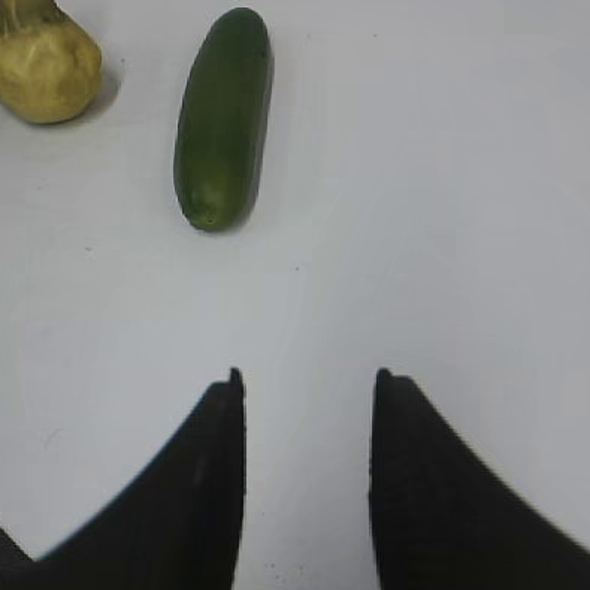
The width of the cucumber is 5.4 centimeters.
From the viewpoint of this photo, the cucumber is 41.7 centimeters away.
